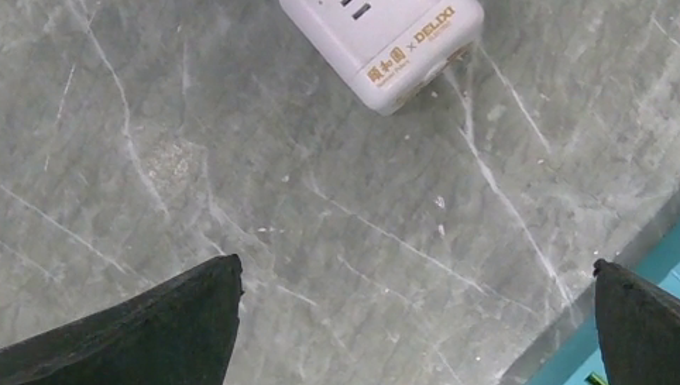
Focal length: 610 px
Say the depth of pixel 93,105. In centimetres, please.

about 30.3 centimetres

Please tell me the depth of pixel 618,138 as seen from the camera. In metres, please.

about 0.265 metres

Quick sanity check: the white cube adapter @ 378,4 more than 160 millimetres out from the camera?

yes

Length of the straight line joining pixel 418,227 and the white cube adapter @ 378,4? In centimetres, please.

about 10.7 centimetres

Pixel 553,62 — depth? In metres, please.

about 0.267 metres

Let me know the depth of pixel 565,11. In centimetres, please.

about 26.5 centimetres

